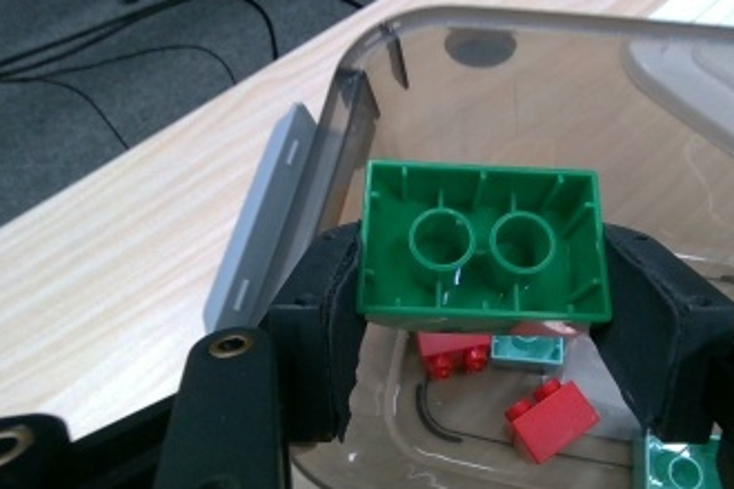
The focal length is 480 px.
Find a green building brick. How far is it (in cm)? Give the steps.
Position in the image: (483, 243)
Edges: (360, 243), (603, 254)
Apparent size = sqrt((603 - 360)^2 + (254 - 243)^2) = 243 px
Real size: about 4.8 cm
Depth = focal length * real size / apparent size = 480 * 4.8 / 243 = 9.5 cm
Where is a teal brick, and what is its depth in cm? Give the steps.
Position in the image: (530, 352)
Edges: (490, 353), (563, 353)
Apparent size = 563 - 490 = 73 px
Real size: about 3.3 cm
Depth = focal length * real size / apparent size = 480 * 3.3 / 73 = 21.7 cm
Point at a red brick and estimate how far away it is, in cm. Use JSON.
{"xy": [552, 416], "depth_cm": 20.1}
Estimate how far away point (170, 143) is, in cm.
31.2
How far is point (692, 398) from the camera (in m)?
0.076
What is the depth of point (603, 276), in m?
0.093
